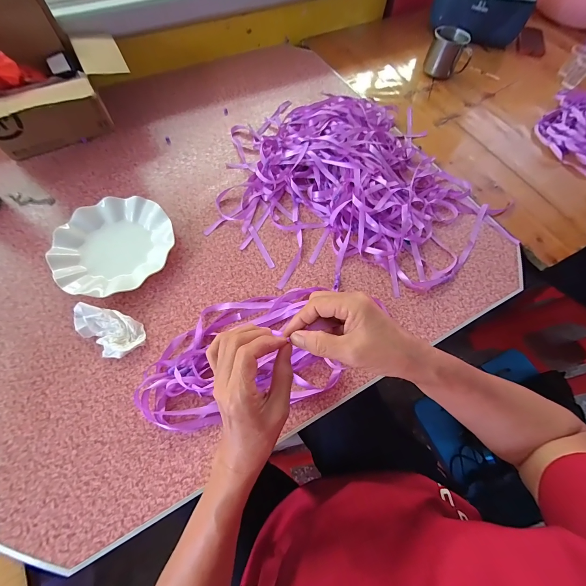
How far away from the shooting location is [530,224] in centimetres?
52.7

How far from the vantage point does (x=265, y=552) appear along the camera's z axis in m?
0.394

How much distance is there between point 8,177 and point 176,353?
0.478 metres

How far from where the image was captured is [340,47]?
2.563 ft

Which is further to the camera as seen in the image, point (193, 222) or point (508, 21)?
point (508, 21)

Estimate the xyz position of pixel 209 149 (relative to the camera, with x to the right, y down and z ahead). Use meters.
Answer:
(-0.172, -0.294, 0.579)

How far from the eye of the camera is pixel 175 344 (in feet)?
1.337

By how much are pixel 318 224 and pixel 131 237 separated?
0.320 metres

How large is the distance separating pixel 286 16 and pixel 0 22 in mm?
583

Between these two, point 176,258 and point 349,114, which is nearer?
point 176,258

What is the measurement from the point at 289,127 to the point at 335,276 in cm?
34.8

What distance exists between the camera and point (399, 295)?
0.456 metres

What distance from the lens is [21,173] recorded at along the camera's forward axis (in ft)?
1.724

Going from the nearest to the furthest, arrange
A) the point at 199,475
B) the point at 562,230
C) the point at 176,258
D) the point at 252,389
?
the point at 252,389, the point at 199,475, the point at 176,258, the point at 562,230

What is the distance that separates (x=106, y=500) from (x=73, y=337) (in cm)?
21.8

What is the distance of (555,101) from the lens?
2.322 feet

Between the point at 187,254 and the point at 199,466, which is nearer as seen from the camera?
the point at 199,466

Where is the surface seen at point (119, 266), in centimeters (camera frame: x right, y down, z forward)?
(-27.6, -4.2, 44.9)

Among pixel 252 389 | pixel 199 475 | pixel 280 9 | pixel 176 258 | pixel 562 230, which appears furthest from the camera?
pixel 280 9

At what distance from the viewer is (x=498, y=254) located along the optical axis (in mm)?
495

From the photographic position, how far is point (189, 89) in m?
0.647

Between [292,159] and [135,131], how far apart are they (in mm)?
340

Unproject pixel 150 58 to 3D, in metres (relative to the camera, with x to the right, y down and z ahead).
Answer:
(-0.323, -0.533, 0.644)
